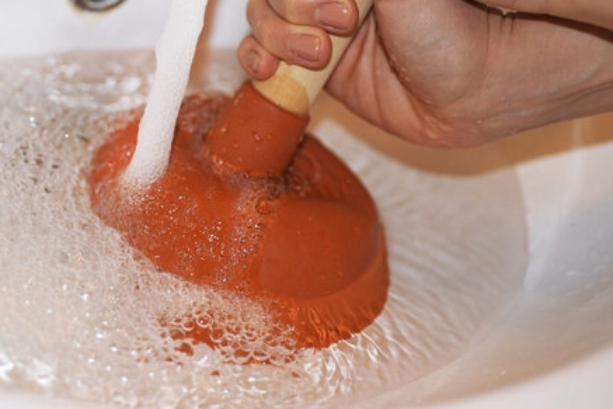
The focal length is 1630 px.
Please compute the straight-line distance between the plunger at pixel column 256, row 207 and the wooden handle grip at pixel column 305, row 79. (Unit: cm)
6.2 cm.
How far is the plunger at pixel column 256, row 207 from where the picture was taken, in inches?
27.7 in.
